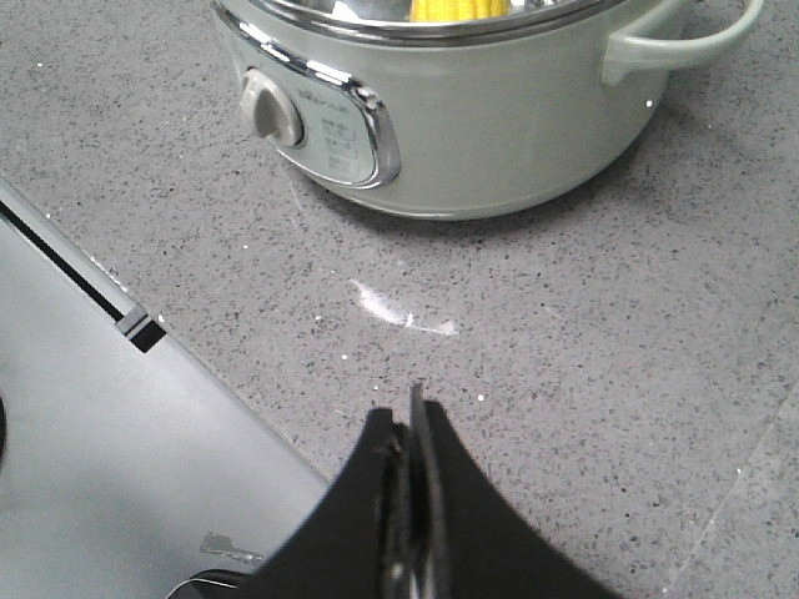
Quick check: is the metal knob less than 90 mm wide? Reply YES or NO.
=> YES
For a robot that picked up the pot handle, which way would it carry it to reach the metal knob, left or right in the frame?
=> Left
